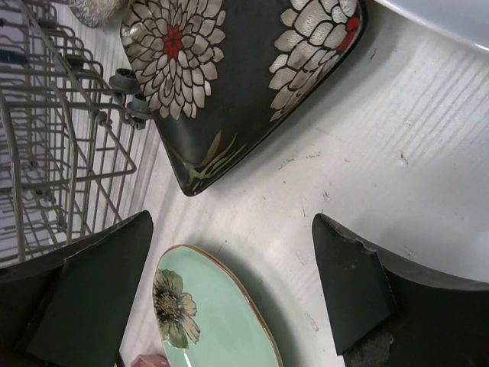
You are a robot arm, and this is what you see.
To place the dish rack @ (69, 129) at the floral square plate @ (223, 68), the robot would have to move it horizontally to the right in the image.
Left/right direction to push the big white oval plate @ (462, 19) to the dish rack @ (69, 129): left.
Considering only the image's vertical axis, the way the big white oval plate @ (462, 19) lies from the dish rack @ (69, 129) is up.
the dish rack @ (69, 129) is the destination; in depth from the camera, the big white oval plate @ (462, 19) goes farther
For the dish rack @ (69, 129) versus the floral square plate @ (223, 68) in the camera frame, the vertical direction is down.
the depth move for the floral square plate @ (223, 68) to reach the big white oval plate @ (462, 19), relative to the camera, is closer
